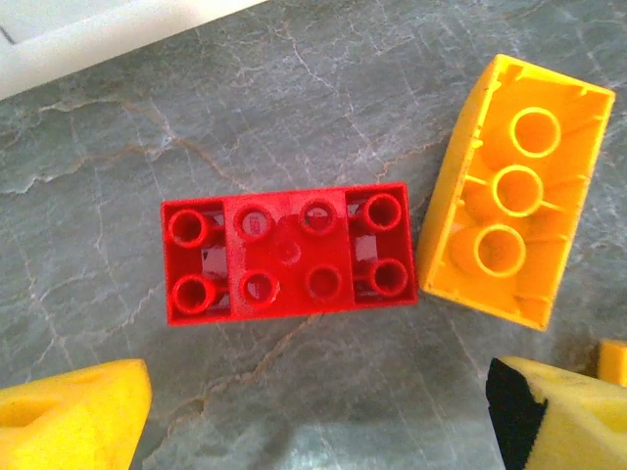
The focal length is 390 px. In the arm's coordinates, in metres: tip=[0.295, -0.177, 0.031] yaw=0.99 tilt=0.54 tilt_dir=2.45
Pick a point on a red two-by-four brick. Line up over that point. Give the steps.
Red two-by-four brick: at (289, 253)
Where the gripper would land: (309, 358)
Offset right in the picture ~ -0.006 m
Offset up in the picture ~ 0.031 m
Picture right, in the arm's axes = (cos(yaw), sin(yaw)) = (cos(0.99), sin(0.99)) = (0.549, 0.836)
Picture up, in the arm's axes = (-sin(yaw), cos(yaw)) = (-0.836, 0.549)
Move = offset right * picture right + offset up * picture up = -0.006 * (0.549, 0.836) + 0.031 * (-0.836, 0.549) = (-0.029, 0.012) m
Target = tip + move = (0.295, -0.177) + (-0.029, 0.012) = (0.266, -0.165) m
Length of the move = sqrt((-0.029)**2 + 0.012**2) = 0.031 m
Lined up before the move (within 0.02 m)? 0.031 >= 0.02, so no
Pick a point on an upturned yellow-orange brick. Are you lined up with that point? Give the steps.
Upturned yellow-orange brick: at (509, 191)
Where the gripper would land: (309, 358)
Offset right in the picture ~ 0.052 m
Offset up in the picture ~ 0.046 m
Picture right, in the arm's axes = (cos(yaw), sin(yaw)) = (cos(0.99), sin(0.99)) = (0.549, 0.836)
Picture up, in the arm's axes = (-sin(yaw), cos(yaw)) = (-0.836, 0.549)
Move = offset right * picture right + offset up * picture up = 0.052 * (0.549, 0.836) + 0.046 * (-0.836, 0.549) = (-0.010, 0.069) m
Target = tip + move = (0.295, -0.177) + (-0.010, 0.069) = (0.285, -0.108) m
Length of the move = sqrt((-0.010)**2 + 0.069**2) = 0.070 m
Lined up (within 0.02 m)? 0.070 >= 0.02, so no
